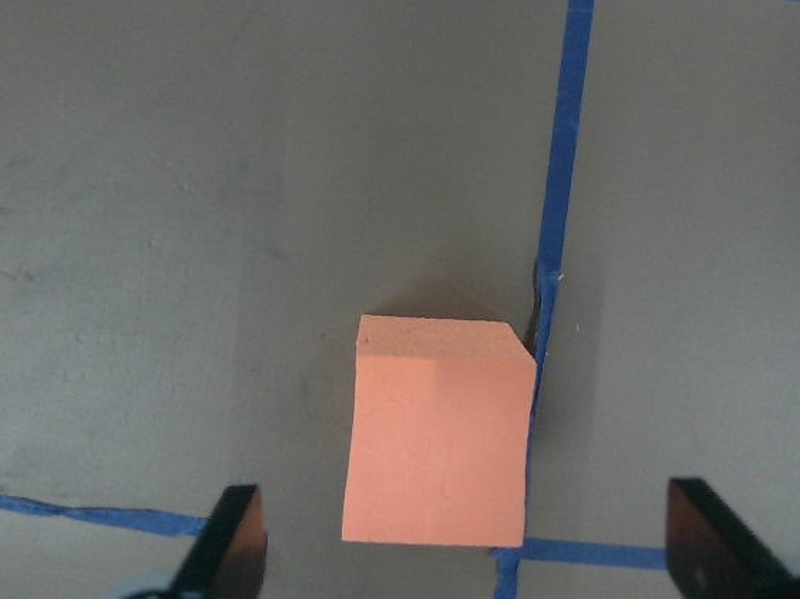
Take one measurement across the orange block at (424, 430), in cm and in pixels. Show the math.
Actual span ≈ 5.4 cm
Edge pixels: (354, 426), (525, 438)
Apparent span = sqrt((525 - 354)^2 + (438 - 426)^2) = 171 px
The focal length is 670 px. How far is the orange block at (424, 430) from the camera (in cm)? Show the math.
Distance from the camera = focal length * actual span / apparent span = 670 * 5.4 / 171 = 21.2 cm
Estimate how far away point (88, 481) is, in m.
0.270
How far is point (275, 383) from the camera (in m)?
0.267
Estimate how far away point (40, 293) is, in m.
0.259
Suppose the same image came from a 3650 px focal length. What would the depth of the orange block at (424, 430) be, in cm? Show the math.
Distance from the camera = focal length * actual span / apparent span = 3650 * 5.4 / 171 = 115.3 cm
